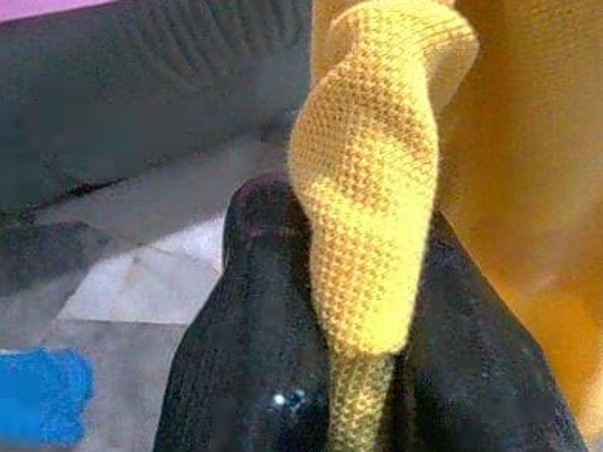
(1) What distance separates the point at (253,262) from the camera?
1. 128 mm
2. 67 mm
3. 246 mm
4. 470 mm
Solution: 2.
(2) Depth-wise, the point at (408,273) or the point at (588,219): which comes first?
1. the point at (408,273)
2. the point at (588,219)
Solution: 1.
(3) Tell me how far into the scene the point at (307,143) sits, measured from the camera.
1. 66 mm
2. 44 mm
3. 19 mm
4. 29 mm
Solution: 1.
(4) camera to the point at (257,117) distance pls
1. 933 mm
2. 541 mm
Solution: 1.
